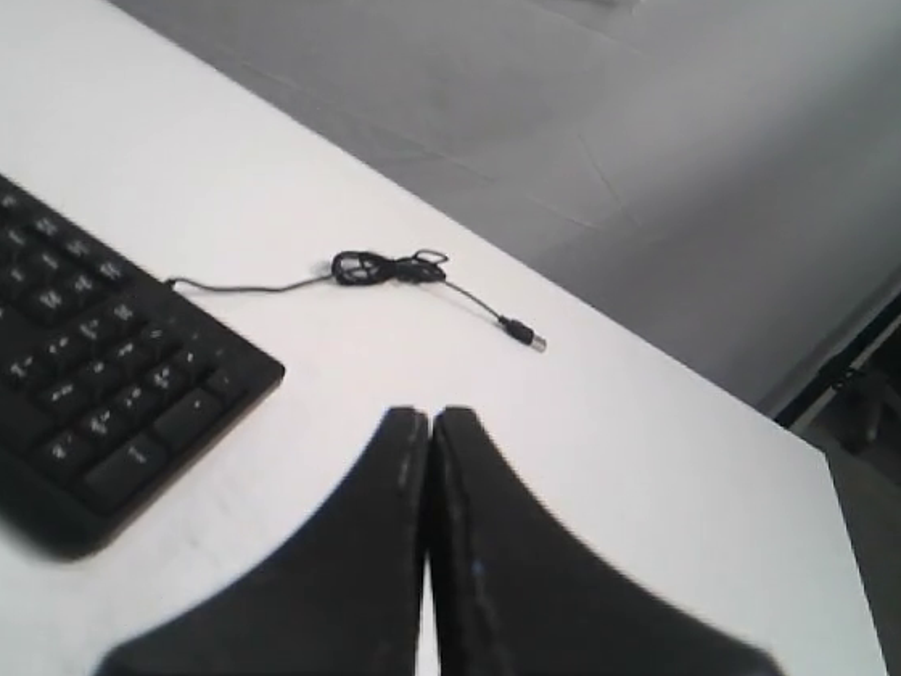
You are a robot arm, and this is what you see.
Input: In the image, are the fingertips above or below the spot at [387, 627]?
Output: above
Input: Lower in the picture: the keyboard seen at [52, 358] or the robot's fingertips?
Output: the robot's fingertips
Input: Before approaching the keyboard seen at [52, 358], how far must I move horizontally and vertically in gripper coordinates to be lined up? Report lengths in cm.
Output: left by 14 cm, down by 6 cm
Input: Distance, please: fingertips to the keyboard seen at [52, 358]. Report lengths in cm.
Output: ~24 cm
